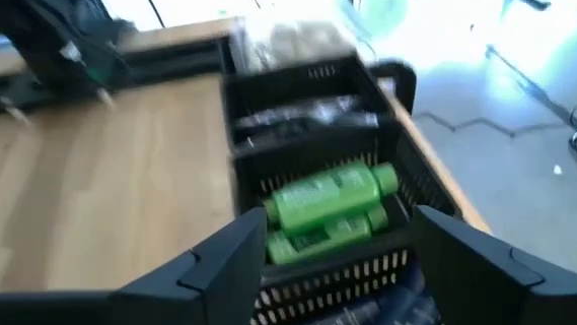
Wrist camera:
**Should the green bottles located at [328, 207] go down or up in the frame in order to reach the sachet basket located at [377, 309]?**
Down

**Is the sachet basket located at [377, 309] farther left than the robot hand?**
No

